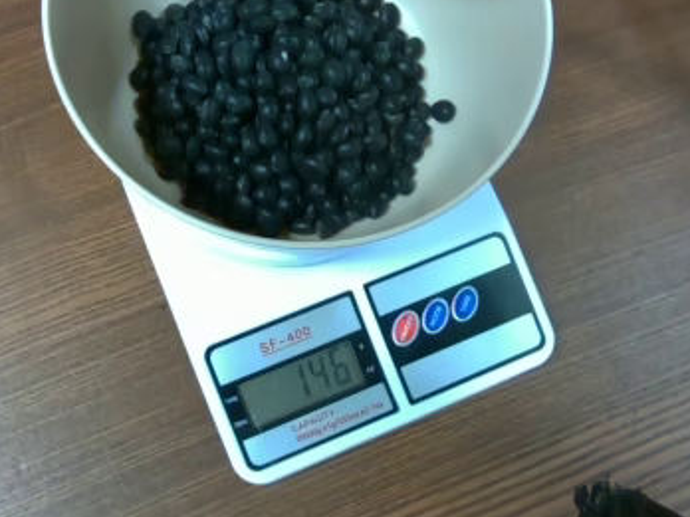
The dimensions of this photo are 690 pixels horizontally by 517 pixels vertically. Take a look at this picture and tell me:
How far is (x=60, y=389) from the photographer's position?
0.271m

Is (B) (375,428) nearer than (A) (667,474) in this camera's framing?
Yes

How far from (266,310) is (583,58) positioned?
21.3 centimetres

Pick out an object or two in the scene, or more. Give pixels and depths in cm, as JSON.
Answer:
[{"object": "white bowl", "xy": [496, 50], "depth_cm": 24.9}, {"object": "scale", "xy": [260, 355], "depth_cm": 26.6}, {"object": "coloured buttons", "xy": [437, 313], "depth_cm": 28.2}]

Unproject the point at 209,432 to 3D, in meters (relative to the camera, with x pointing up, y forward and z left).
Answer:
(-0.077, 0.276, 0.060)

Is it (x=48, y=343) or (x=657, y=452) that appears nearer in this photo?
(x=48, y=343)

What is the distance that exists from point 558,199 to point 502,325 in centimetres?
7.8

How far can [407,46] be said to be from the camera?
283 mm

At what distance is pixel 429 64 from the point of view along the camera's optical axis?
283 millimetres

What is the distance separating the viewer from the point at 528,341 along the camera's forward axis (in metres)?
0.288

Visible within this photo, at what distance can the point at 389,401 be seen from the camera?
0.274 meters

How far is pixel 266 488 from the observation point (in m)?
0.275

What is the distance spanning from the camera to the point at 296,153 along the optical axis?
249mm

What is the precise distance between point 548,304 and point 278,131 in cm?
15.5

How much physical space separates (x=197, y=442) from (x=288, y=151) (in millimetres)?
131

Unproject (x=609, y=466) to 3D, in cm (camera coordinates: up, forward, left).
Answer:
(-9.6, 29.8, -12.1)

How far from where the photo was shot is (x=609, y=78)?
0.344 meters

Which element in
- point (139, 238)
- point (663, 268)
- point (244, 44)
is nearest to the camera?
point (244, 44)
